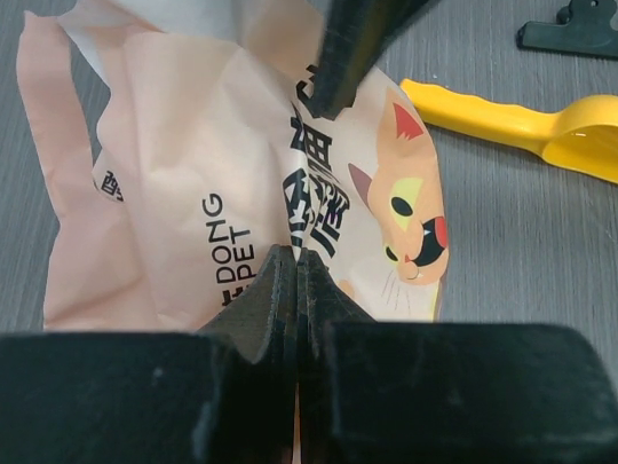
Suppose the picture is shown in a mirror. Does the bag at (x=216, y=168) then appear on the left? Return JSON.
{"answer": "no"}
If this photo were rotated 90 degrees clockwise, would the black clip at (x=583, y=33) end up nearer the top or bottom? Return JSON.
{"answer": "bottom"}
